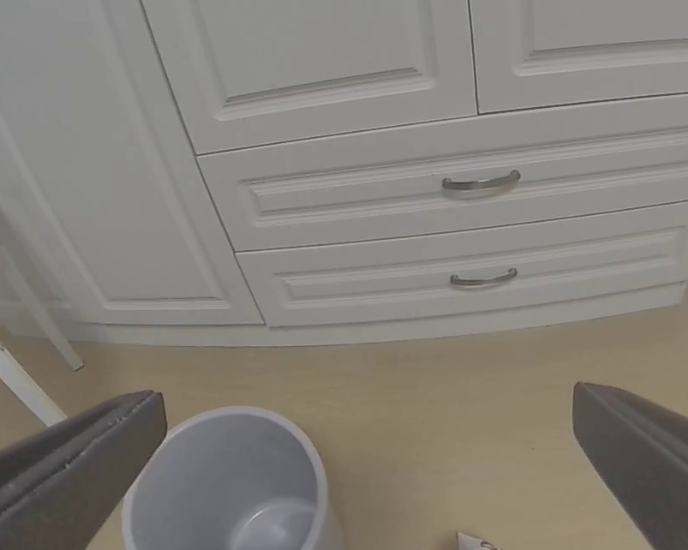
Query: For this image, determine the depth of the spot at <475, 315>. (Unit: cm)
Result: 78.9
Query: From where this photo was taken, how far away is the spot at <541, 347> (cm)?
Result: 77.7
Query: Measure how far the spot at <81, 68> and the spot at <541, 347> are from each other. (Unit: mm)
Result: 879
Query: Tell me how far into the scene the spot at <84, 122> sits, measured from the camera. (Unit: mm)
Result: 586
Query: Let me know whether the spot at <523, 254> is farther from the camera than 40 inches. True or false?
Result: False.
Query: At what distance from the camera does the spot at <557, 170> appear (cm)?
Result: 56.4
